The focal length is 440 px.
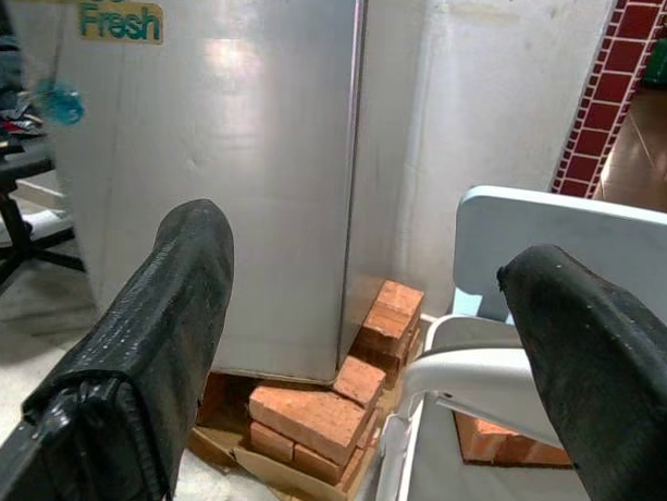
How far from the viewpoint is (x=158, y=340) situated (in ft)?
0.204

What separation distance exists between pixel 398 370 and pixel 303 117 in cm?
69.2

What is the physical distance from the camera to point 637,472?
6.3cm

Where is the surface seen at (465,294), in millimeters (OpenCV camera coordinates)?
(213, 71, 713)

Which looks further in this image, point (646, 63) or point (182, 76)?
point (646, 63)

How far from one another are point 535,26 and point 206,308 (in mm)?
918

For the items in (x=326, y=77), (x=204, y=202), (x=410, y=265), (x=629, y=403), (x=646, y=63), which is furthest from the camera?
(x=410, y=265)

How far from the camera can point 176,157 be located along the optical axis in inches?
23.48

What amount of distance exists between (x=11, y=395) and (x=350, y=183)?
3.179 feet

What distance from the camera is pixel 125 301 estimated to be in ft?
0.216

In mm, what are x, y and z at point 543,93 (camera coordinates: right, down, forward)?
(402, -301, 834)

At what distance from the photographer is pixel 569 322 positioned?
77mm

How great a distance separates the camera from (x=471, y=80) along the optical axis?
874 millimetres

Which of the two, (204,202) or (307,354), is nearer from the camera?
(204,202)

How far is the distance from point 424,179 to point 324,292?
1.484ft

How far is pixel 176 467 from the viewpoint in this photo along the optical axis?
0.069 metres

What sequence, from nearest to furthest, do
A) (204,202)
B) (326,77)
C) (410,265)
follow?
1. (204,202)
2. (326,77)
3. (410,265)

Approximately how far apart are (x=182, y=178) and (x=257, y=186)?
4.35 inches

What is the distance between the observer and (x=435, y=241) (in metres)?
1.066

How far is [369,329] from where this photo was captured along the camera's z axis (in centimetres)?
95.9

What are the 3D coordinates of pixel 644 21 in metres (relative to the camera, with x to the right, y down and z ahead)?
(0.509, -0.375, 0.713)

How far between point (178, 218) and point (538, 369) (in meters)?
0.079
